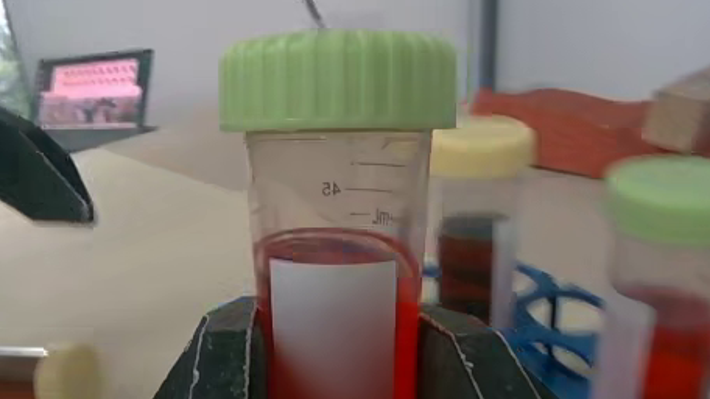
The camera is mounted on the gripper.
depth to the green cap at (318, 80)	7.1 cm.
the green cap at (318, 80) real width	1.1 cm.
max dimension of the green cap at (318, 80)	3.0 cm.
